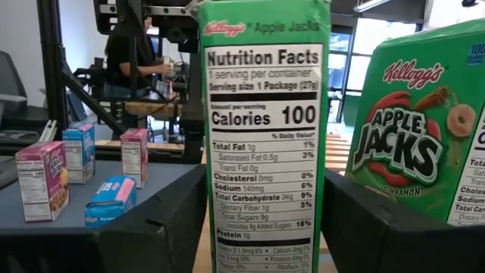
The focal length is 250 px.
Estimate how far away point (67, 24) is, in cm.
288.2
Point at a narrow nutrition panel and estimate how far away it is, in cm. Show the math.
Pixel: (261, 198)
Endpoints: (206, 136), (323, 136)
Size in the image = 323 − 206 = 117 px
Actual size ≈ 3.7 cm
Depth = focal length × actual size / size in the image = 250 × 3.7 / 117 = 7.9 cm
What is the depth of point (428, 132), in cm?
9.9
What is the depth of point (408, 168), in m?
0.106
